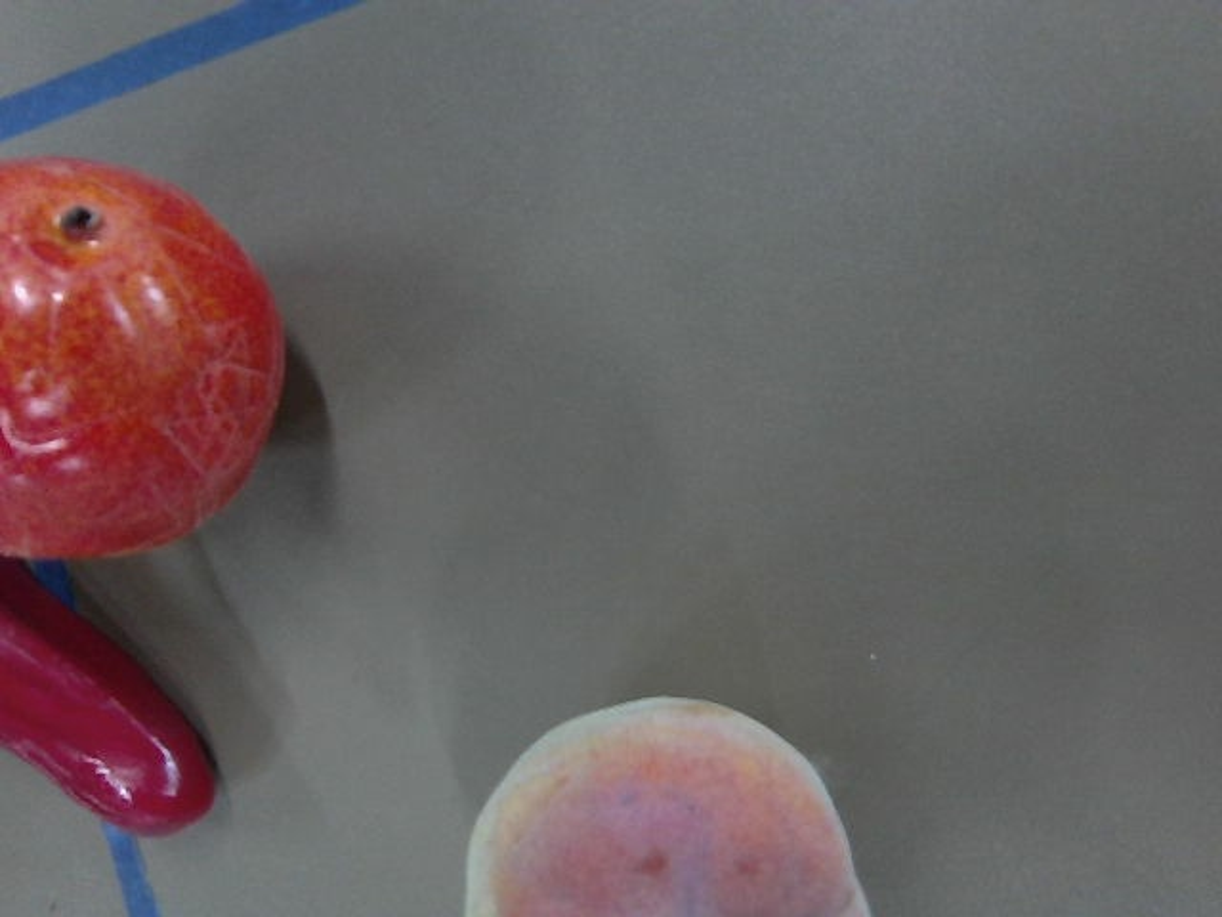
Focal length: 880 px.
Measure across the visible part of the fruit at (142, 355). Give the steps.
Actual size: about 7.1 cm
Opposite edges: (142, 176), (142, 547)
Apparent size = 547 - 176 = 371 px
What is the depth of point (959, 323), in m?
0.18
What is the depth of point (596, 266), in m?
0.20
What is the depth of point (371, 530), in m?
0.21
